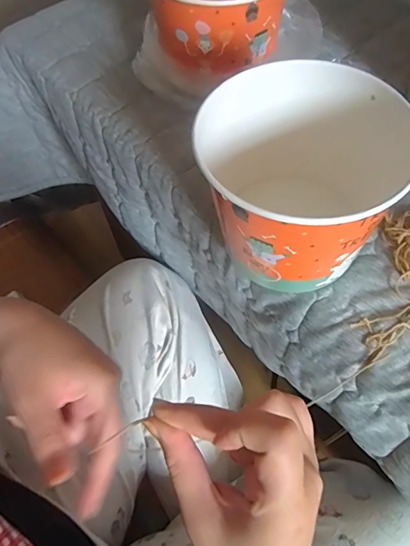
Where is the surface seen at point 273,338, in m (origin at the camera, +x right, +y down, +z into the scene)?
(0.072, 0.067, 0.456)

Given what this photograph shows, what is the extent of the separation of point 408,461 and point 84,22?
2.121 feet

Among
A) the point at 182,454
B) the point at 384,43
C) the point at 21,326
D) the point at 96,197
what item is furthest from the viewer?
the point at 96,197

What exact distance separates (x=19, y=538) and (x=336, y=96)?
412mm

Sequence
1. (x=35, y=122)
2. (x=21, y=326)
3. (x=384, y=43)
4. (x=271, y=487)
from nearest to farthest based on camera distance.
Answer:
(x=271, y=487) < (x=21, y=326) < (x=384, y=43) < (x=35, y=122)

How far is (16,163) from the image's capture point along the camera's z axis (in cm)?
74.0

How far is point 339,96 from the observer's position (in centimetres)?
34.2

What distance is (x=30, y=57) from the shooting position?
56.1 centimetres

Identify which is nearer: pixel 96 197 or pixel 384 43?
pixel 384 43

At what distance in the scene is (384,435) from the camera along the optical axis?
15.64 inches

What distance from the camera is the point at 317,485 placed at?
0.773ft

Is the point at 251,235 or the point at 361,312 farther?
the point at 361,312

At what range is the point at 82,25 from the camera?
1.903ft

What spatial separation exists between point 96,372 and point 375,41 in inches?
21.61

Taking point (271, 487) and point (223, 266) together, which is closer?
point (271, 487)

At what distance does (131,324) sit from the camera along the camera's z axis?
545 mm

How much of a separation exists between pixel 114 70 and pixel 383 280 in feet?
1.367

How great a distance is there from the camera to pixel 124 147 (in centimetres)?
49.6

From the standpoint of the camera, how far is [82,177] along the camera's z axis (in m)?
0.777

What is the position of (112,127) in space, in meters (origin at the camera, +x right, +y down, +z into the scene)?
(-0.108, -0.172, 0.502)

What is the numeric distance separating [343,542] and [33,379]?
0.343 metres

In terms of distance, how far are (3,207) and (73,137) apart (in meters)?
0.357

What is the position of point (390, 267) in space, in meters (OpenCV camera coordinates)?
(0.173, -0.006, 0.396)
